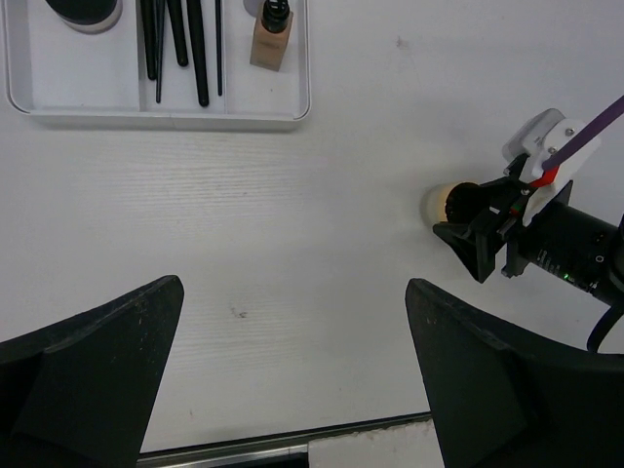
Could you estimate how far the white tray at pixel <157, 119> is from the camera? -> 14.3 in or so.
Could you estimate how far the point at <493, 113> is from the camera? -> 18.2 in or so.
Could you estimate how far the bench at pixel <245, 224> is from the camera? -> 16.0 in or so.
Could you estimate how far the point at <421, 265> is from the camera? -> 17.7 in or so.
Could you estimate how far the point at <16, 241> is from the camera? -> 14.3 in or so.
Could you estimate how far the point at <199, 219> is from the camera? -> 15.6 in or so.
